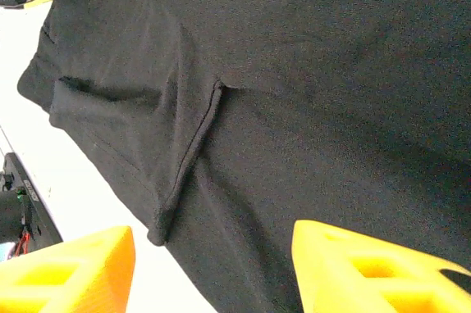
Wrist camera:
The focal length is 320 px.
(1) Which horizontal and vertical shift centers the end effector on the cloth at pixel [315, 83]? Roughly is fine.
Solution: 50 mm to the right; 21 mm up
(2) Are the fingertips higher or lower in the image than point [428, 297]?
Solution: higher
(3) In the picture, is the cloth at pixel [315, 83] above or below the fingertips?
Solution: above
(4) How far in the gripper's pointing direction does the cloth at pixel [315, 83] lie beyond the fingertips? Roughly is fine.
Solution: 75 mm
